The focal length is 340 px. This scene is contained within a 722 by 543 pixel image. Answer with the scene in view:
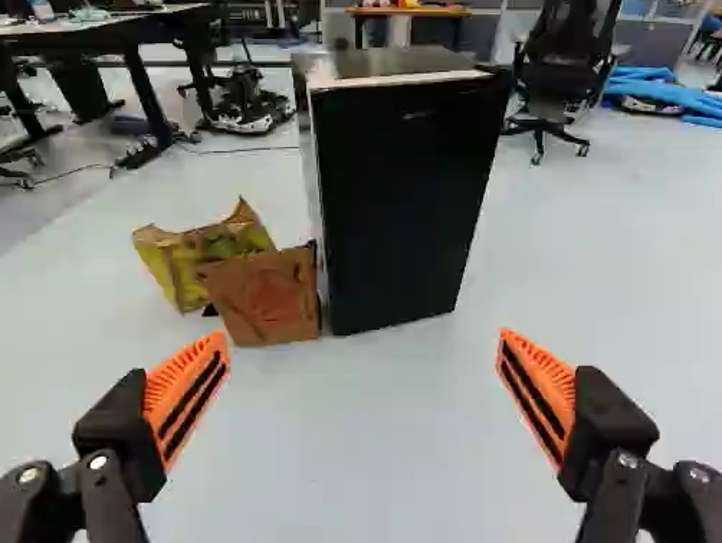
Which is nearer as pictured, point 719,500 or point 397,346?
point 719,500

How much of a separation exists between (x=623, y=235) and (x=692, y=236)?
0.331 meters

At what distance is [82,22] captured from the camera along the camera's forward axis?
172.9 cm

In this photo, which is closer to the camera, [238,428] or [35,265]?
[238,428]

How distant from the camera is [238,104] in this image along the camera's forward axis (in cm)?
250.5

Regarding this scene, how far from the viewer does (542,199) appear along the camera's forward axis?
1.830 meters

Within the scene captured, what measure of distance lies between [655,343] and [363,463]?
1.056 m

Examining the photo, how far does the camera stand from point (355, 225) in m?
0.887

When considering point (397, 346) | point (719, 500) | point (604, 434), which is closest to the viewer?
point (719, 500)

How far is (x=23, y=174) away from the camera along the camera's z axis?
6.404ft

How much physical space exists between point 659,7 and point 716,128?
114.5 cm

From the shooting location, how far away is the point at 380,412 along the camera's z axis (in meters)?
0.991

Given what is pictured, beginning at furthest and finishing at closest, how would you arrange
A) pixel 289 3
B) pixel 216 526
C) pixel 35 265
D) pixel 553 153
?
pixel 289 3
pixel 553 153
pixel 35 265
pixel 216 526

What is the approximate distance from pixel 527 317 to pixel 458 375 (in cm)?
37.2

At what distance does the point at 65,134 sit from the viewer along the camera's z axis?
2.590 metres

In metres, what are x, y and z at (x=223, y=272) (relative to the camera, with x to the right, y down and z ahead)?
(-0.410, 0.004, 1.024)

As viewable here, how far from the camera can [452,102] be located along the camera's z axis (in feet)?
2.420

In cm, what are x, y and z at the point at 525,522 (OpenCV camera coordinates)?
(38.2, 58.0, 80.1)

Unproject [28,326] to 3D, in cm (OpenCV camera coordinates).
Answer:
(-121.0, 19.9, 122.4)

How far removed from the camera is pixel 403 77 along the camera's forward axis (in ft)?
2.391

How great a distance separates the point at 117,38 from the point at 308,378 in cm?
191.7

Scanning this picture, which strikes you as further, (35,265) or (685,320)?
(35,265)

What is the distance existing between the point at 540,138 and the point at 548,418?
253.0 centimetres
